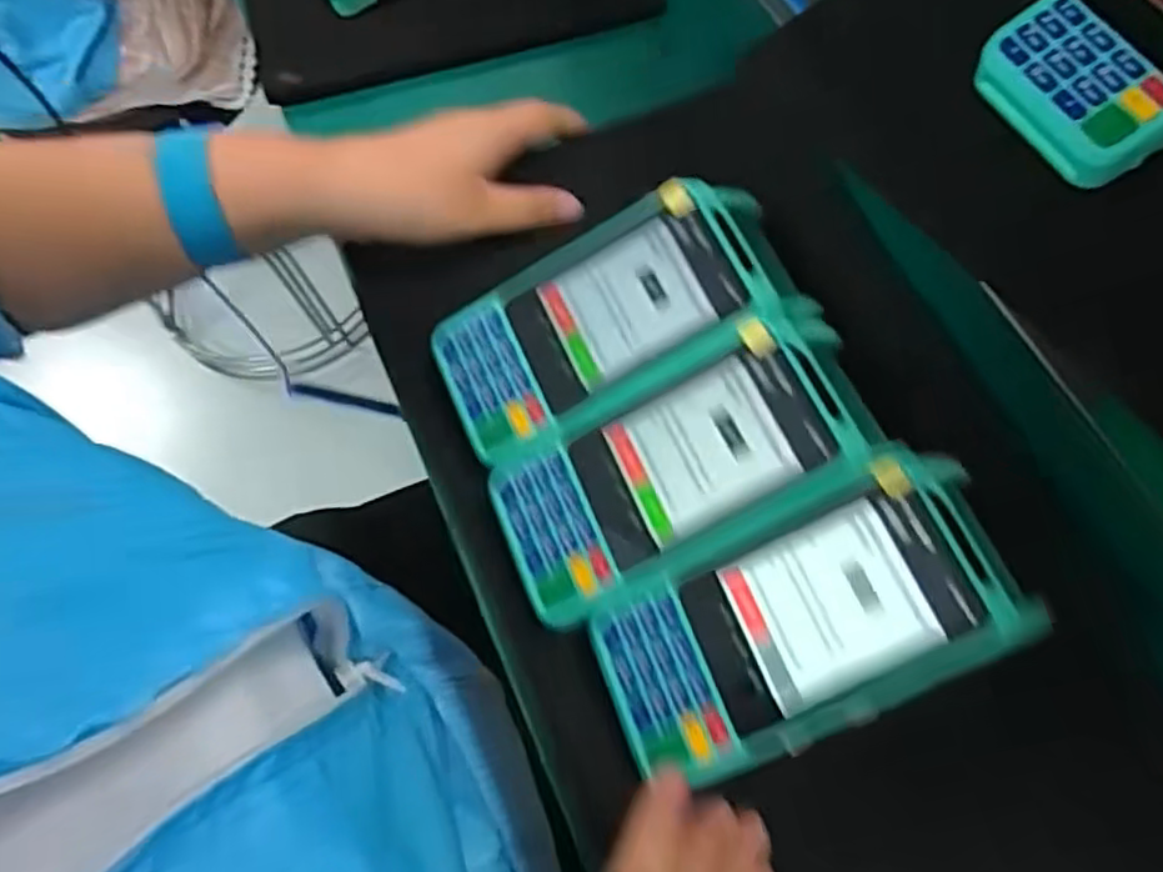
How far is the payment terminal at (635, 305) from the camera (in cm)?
37.5
